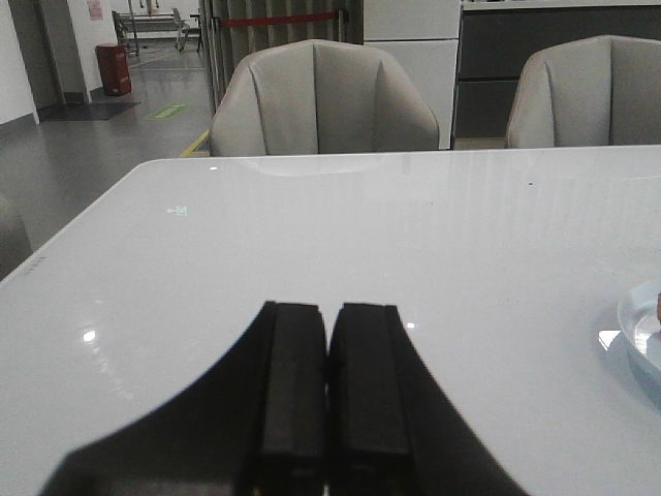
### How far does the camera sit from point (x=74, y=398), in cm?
36.3cm from the camera.

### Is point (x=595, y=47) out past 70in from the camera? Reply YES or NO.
NO

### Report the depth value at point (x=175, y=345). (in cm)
Around 41.3cm.

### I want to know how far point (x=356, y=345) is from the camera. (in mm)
Somewhere near 98mm.

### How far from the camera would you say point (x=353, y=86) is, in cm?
112.1cm from the camera.

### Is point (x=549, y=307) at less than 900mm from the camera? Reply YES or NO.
YES

